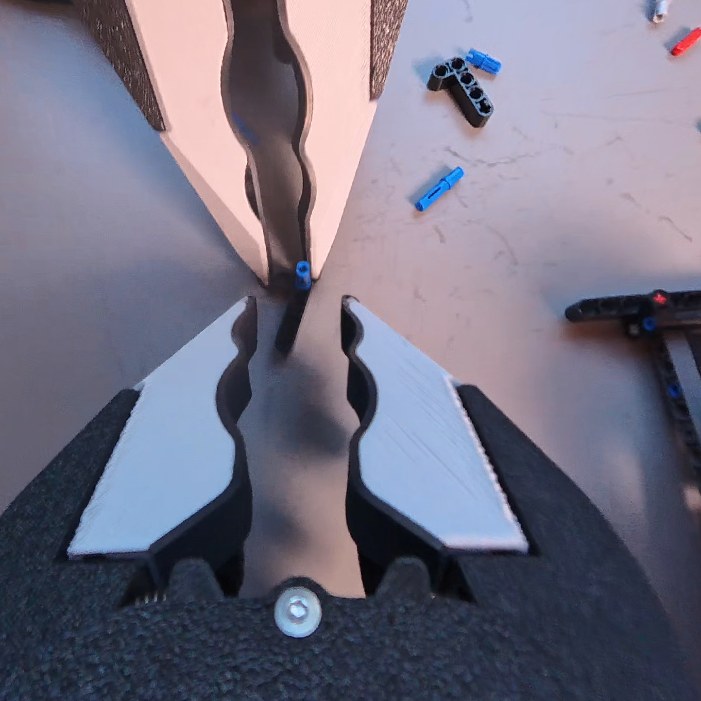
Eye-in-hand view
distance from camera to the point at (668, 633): 60 mm
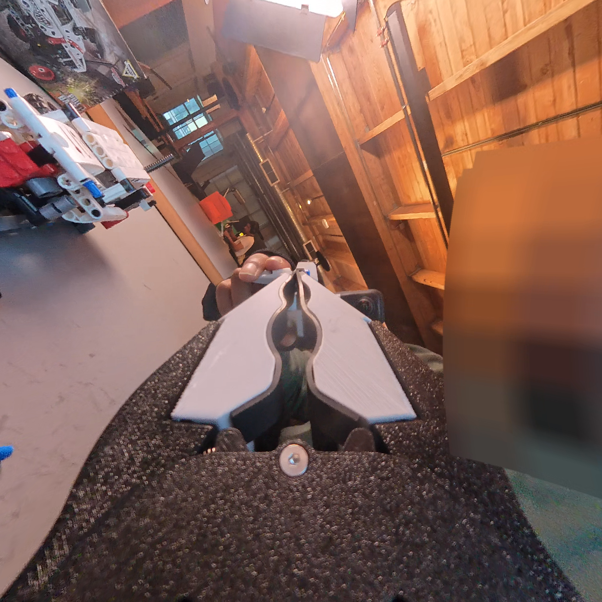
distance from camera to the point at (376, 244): 4386 mm
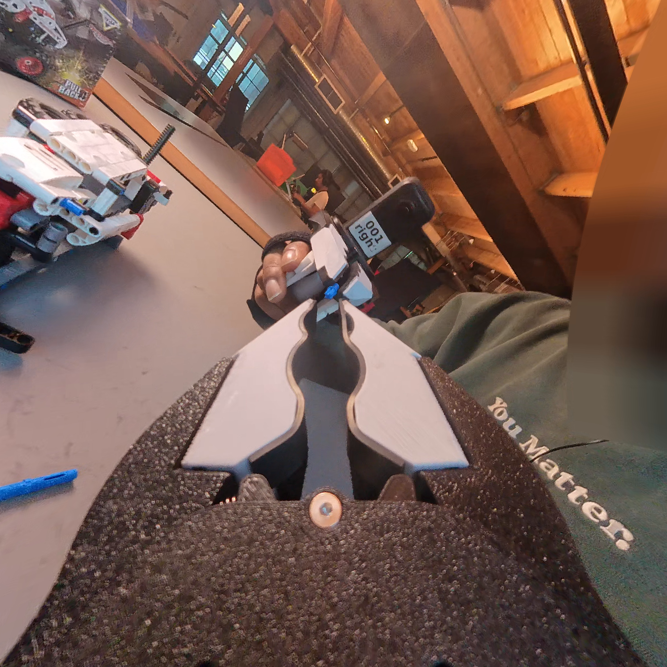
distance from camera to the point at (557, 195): 3516 mm
